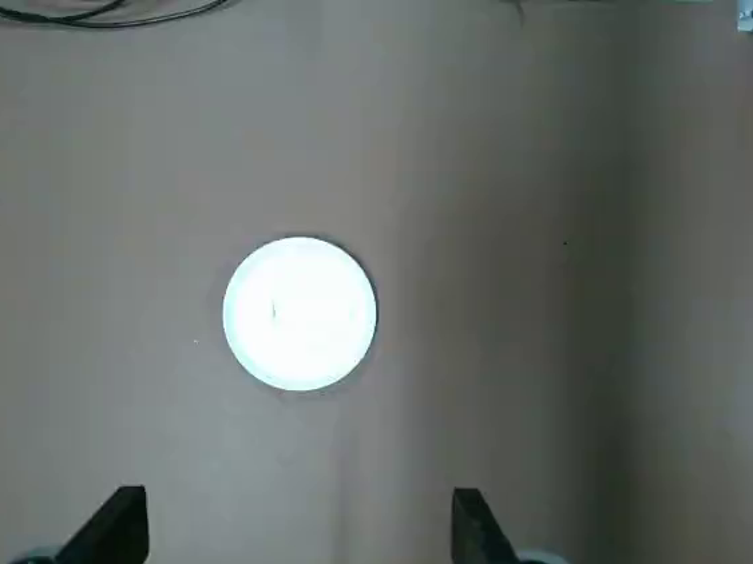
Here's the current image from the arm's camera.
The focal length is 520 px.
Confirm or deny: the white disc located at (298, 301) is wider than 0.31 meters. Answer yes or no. no
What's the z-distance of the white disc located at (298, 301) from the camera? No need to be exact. 64 centimeters
